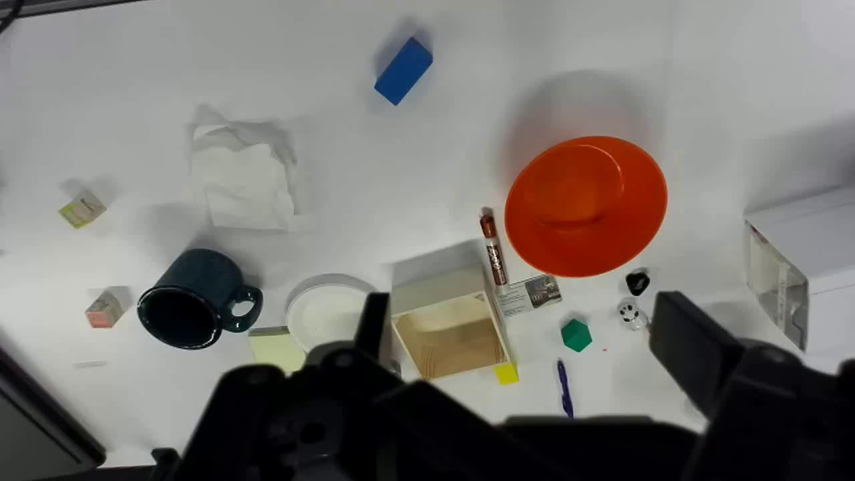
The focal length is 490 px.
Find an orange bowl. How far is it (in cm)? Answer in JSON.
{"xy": [587, 206], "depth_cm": 59.5}
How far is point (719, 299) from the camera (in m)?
0.68
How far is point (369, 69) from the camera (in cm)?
52.0
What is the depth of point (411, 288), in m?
0.66
